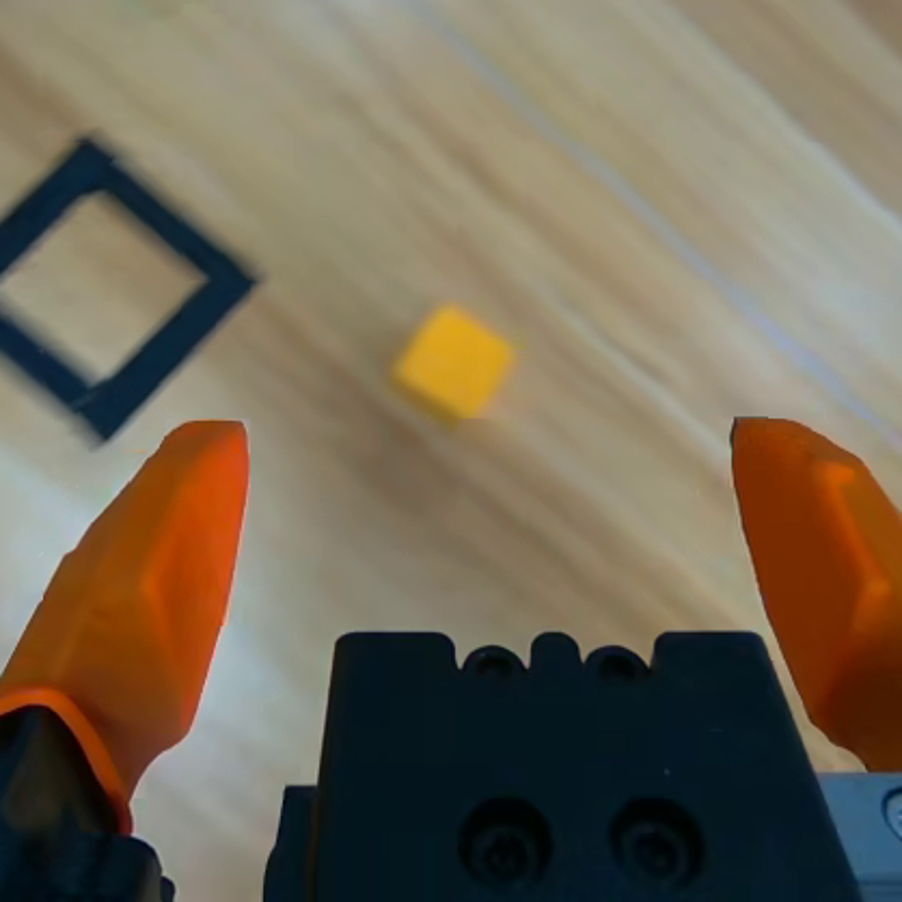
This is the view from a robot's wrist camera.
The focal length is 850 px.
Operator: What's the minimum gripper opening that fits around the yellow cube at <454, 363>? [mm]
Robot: 42 millimeters
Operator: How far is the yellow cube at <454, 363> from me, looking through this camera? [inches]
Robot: 14 inches
